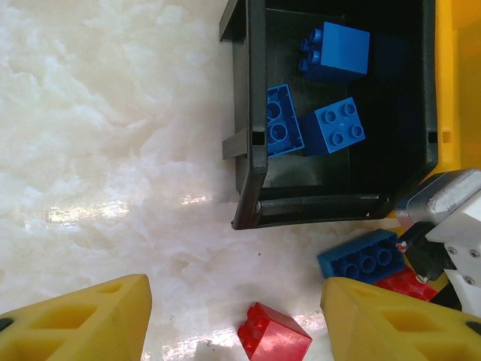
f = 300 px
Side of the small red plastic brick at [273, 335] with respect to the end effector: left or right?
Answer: right
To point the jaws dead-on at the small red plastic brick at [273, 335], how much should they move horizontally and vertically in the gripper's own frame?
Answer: right: 25 millimetres, down: 116 millimetres
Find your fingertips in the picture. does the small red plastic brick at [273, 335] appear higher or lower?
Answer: lower
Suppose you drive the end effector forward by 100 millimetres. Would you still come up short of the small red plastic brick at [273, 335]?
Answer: no
